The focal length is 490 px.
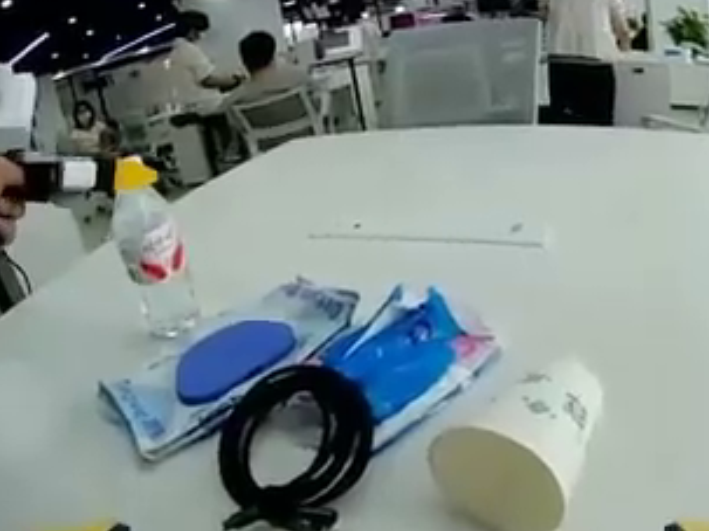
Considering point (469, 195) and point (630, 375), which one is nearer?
point (630, 375)

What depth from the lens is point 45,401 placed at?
0.437 meters

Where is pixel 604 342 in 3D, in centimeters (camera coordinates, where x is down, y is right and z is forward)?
(6.3, 21.4, 38.4)

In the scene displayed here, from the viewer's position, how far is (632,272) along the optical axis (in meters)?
0.484

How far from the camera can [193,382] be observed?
40.6 cm

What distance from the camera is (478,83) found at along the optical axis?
119.5cm

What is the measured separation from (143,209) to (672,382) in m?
0.472

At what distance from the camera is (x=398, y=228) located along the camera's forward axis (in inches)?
27.25

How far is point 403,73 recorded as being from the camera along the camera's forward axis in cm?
133.1

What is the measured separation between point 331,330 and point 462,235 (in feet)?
0.884

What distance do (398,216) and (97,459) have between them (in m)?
0.534

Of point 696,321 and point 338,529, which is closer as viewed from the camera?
point 338,529

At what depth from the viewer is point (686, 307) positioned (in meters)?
0.406

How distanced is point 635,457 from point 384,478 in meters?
0.167

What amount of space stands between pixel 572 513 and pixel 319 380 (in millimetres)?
190

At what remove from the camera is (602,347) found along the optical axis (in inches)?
14.85

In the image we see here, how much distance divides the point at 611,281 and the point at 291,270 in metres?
0.378

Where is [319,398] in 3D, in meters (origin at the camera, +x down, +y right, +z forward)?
(0.091, -0.024, 0.332)

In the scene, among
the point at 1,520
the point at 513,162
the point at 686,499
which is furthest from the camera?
the point at 513,162

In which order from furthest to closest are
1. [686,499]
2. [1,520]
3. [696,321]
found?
[696,321]
[1,520]
[686,499]

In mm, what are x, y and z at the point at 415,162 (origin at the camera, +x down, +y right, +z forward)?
(-221, 128, 1041)

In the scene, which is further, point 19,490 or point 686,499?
point 19,490

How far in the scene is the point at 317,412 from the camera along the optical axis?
36.4 centimetres
